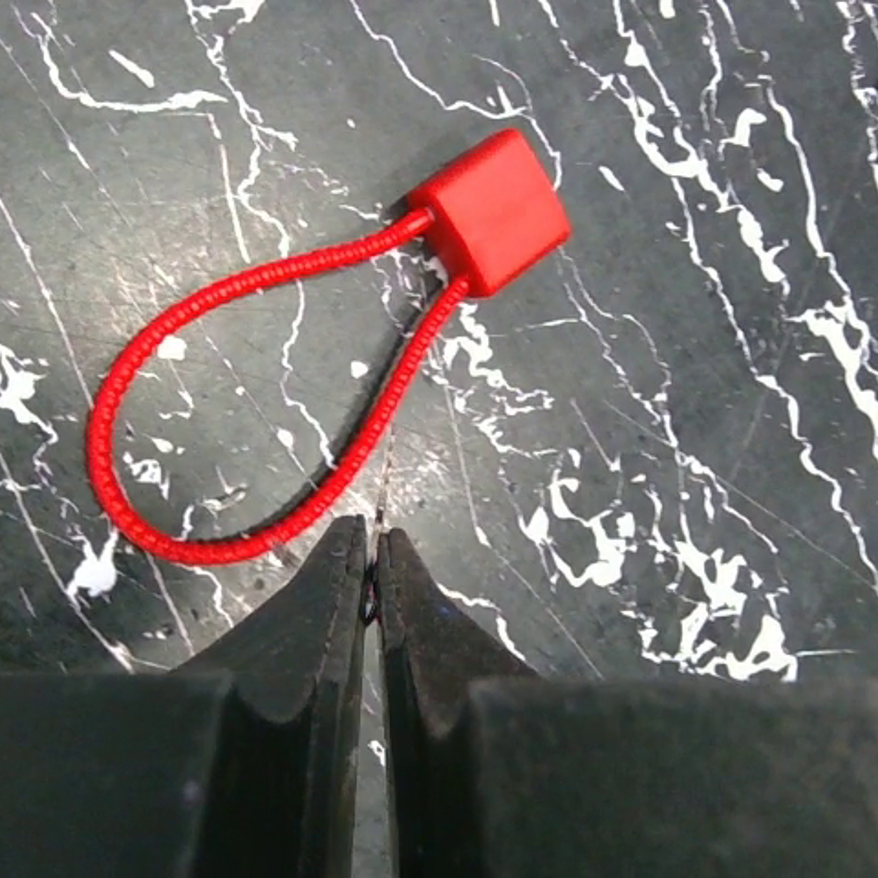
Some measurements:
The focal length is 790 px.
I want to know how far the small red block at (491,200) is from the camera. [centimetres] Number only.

20.1

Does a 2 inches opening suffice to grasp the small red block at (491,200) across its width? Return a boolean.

True

